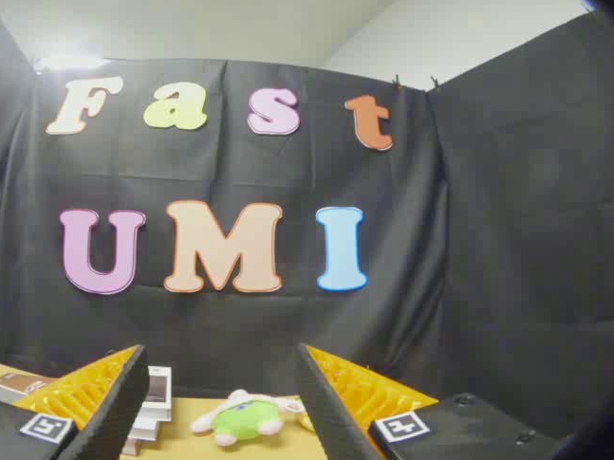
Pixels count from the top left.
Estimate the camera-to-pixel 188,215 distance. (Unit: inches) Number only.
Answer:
38.0
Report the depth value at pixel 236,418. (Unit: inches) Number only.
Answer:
18.6
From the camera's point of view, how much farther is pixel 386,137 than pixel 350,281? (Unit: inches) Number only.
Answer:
9.0
